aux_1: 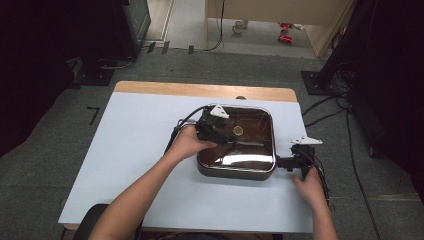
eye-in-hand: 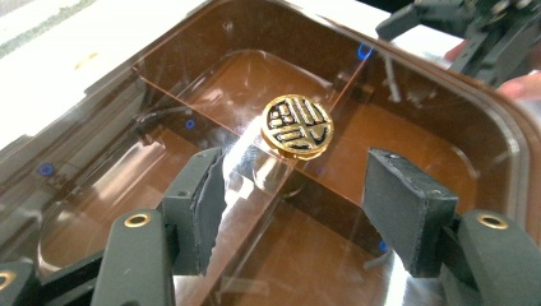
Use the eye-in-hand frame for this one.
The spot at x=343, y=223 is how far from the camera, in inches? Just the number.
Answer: 7.4
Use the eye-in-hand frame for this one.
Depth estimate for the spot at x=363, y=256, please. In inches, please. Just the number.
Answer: 7.5
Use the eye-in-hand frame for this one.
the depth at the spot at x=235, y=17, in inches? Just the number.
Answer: 9.5
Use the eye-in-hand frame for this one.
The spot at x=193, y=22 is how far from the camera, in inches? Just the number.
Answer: 8.3
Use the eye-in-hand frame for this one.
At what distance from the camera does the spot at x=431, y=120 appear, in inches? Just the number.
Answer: 9.0
